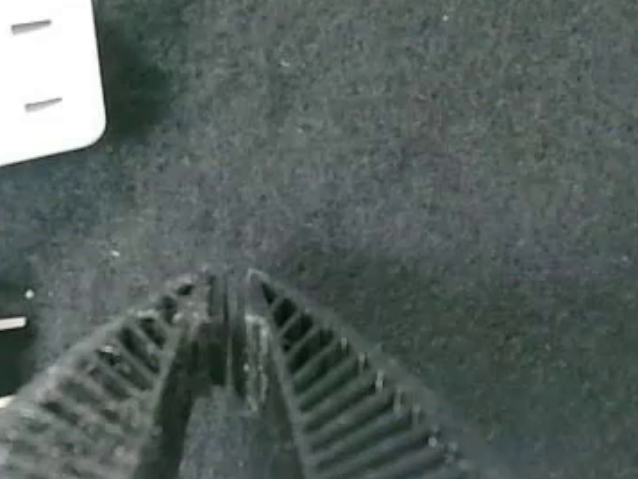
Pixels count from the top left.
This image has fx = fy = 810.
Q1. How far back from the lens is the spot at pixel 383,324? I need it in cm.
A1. 14 cm

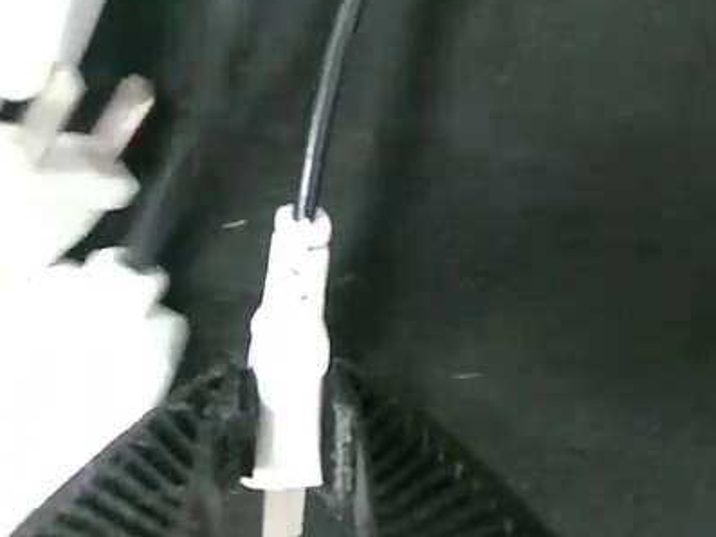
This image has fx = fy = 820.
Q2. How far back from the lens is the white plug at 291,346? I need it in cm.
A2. 12 cm

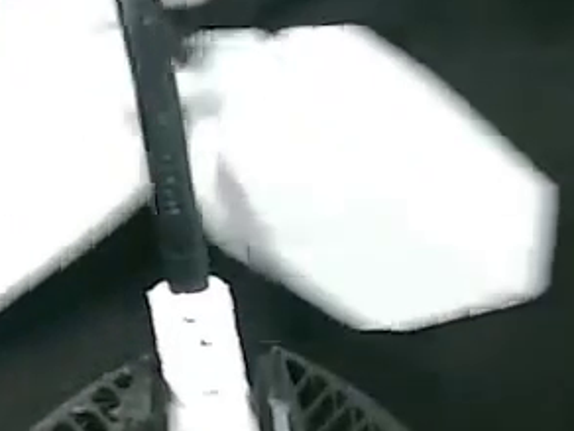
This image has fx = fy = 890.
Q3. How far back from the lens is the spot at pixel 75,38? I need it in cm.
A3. 13 cm

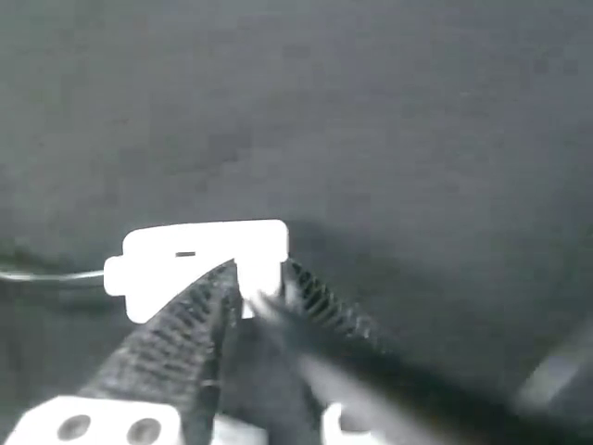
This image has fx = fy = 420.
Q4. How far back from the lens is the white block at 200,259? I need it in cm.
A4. 13 cm

